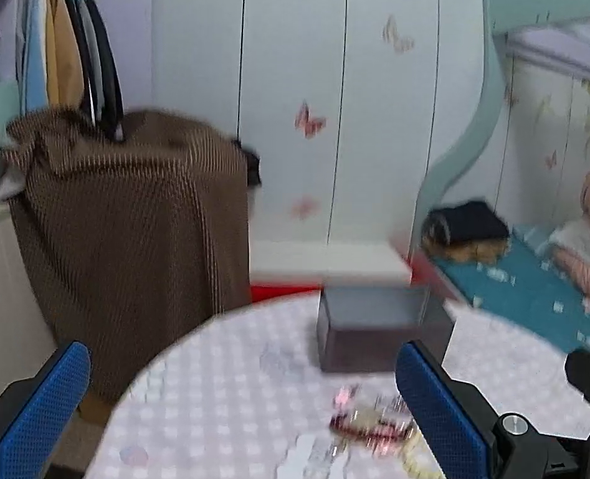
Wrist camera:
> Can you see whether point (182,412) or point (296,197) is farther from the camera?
Point (296,197).
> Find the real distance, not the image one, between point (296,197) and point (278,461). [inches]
52.2 in.
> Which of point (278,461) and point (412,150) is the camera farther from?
Point (412,150).
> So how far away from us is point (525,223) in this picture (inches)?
65.4 in.
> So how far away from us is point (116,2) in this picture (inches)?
44.4 in.
